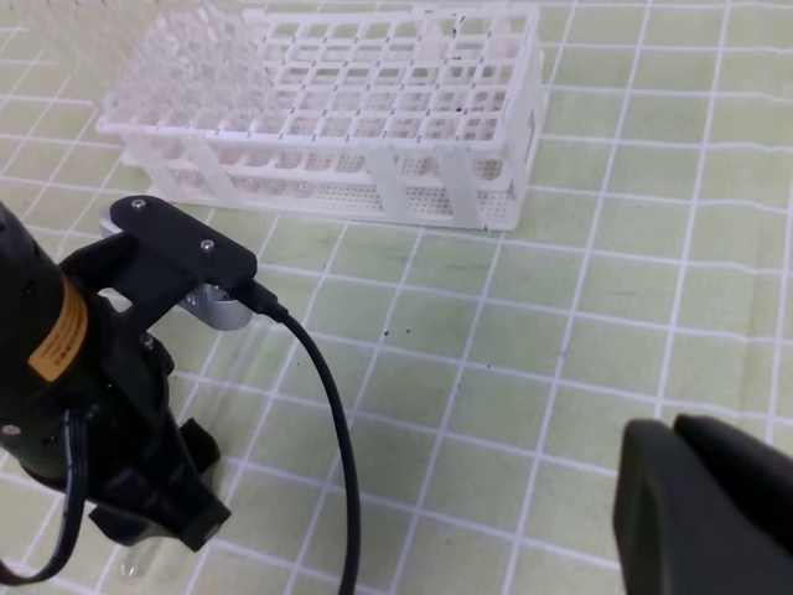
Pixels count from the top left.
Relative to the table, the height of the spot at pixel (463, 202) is 2.4 cm.
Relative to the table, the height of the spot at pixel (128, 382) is 12.3 cm.
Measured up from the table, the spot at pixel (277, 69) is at 5.8 cm.
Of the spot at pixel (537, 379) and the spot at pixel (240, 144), the spot at pixel (240, 144) is higher.
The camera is 33.8 cm above the table.
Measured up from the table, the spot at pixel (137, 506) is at 7.8 cm.
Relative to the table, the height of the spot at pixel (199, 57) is 6.4 cm.
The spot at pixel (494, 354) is 0.0 cm above the table.
